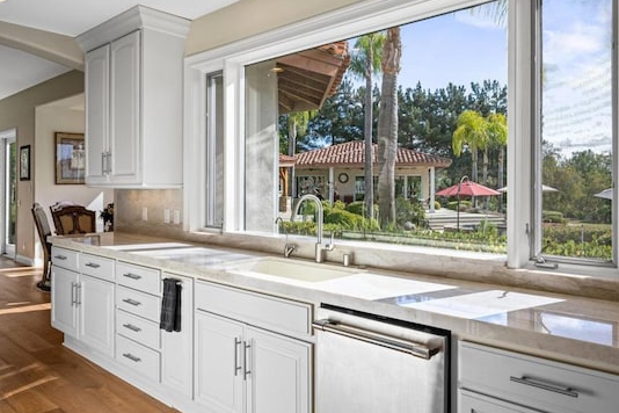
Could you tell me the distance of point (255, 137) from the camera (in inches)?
144

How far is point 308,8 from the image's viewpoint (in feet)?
9.79

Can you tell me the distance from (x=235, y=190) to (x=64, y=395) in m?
1.66

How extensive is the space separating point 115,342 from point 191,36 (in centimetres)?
227

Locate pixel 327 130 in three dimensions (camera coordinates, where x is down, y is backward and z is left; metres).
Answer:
(-0.47, -3.18, -0.11)

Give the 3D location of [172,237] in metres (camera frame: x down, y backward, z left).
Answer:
(0.24, -4.13, 1.09)

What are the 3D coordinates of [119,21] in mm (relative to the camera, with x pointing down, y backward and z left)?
(-1367, -3805, 1400)

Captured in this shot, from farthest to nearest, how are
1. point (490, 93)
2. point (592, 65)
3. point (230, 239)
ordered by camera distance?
1. point (230, 239)
2. point (490, 93)
3. point (592, 65)

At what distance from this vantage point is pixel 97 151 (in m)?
4.20

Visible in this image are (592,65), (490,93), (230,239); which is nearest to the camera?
(592,65)

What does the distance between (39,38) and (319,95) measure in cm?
250

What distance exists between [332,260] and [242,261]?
0.50 m

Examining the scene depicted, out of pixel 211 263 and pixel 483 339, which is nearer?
pixel 483 339

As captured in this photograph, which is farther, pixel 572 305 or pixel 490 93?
pixel 490 93

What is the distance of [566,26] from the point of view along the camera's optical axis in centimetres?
209

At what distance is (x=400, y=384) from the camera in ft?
5.89

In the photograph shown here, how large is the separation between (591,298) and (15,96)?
8978 millimetres

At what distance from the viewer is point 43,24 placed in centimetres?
403

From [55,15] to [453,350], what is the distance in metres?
3.66

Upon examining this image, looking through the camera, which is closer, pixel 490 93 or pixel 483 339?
pixel 483 339

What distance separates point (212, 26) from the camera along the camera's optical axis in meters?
3.70

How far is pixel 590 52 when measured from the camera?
2015 millimetres

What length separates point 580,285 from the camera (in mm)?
1970
